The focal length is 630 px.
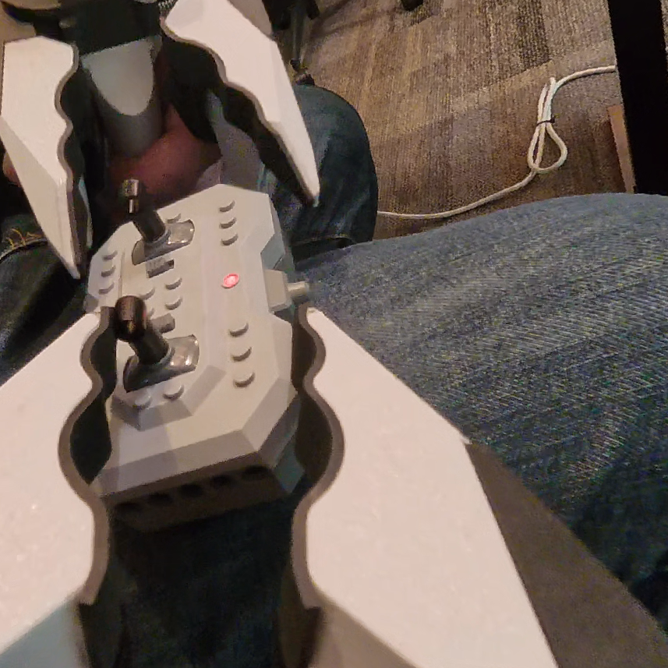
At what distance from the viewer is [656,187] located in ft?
3.392

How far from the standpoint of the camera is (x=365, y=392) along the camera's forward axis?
0.107 metres

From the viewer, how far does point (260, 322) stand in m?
0.150

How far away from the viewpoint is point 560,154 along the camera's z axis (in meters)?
1.307

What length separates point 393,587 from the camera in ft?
0.239

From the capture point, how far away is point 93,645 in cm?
6.6

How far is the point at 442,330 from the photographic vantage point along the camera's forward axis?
0.577ft

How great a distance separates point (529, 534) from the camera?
84mm

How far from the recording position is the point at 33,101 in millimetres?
193
